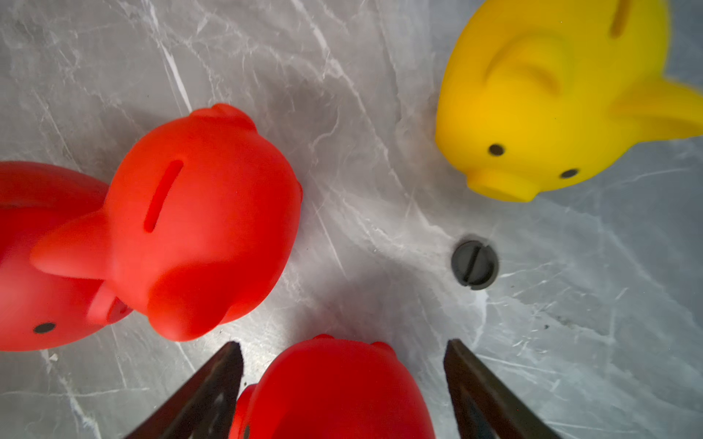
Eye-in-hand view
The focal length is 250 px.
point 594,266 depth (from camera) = 193 mm
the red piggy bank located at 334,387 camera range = 125 mm
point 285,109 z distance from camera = 212 mm
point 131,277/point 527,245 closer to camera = point 131,277
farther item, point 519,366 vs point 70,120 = point 70,120
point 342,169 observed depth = 207 mm
